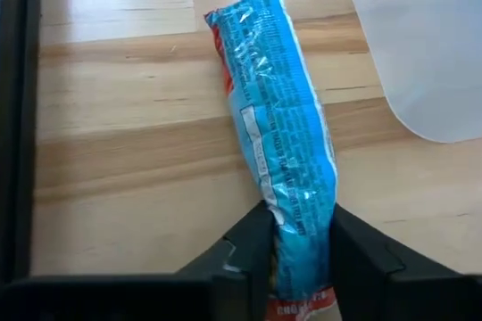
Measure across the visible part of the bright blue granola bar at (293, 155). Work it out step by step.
Physical span ≈ 2.7 cm
Opposite edges: (248, 165), (332, 148)
Apparent span = √((332 - 248)² + (165 - 148)²) = 86 px
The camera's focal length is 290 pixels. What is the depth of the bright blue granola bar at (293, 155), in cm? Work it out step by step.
Depth = focal length × physical span / apparent span = 290 × 2.7 / 86 = 9.1 cm
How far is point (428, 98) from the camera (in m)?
0.116
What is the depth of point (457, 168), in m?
0.111
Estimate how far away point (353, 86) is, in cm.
11.6
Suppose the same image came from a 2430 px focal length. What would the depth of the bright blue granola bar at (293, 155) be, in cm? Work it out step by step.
Depth = focal length × physical span / apparent span = 2430 × 2.7 / 86 = 76.3 cm
